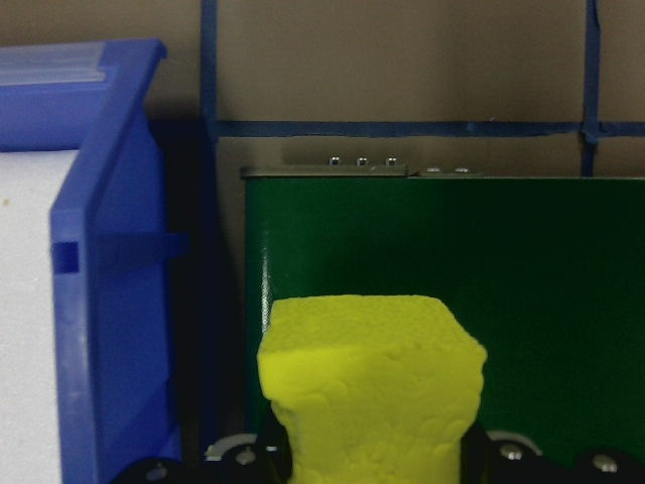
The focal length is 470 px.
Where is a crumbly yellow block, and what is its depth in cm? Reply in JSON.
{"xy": [373, 382], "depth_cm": 12.1}
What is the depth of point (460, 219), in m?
0.220
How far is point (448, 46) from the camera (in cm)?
28.0
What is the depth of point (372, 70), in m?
0.279
